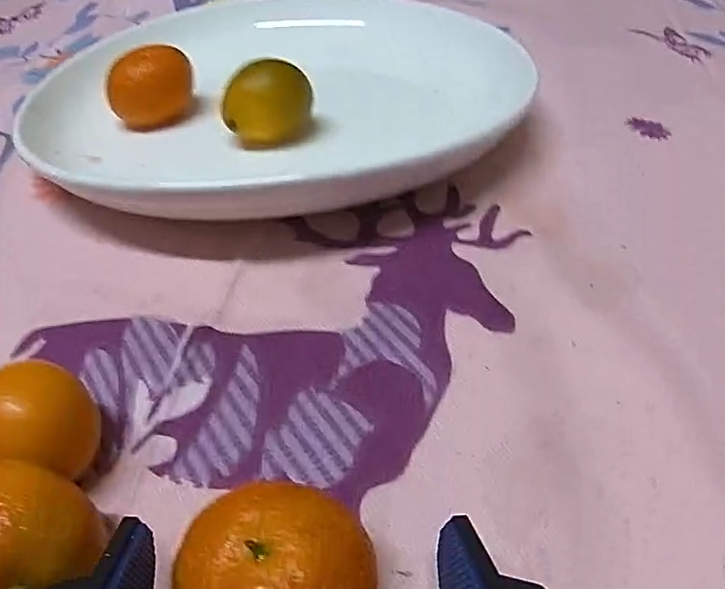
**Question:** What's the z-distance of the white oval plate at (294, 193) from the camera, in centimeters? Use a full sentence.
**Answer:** From the viewpoint of this photo, the white oval plate at (294, 193) is 19.1 cm away.

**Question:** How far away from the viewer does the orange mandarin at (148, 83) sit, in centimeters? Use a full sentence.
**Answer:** The z-distance from the camera to the orange mandarin at (148, 83) is 26.6 cm.

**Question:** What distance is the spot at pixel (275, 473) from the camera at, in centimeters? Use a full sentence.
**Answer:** The distance between the lens and the spot at pixel (275, 473) is 15.0 cm.

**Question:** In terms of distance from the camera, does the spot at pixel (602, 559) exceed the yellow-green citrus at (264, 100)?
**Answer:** No.

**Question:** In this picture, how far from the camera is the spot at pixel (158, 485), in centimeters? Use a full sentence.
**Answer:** Along the camera's viewing axis, the spot at pixel (158, 485) is 14.7 cm out.

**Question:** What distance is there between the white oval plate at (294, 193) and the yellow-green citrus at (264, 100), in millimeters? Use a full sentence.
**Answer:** Going straight from the white oval plate at (294, 193) to the yellow-green citrus at (264, 100) covers 81 mm.

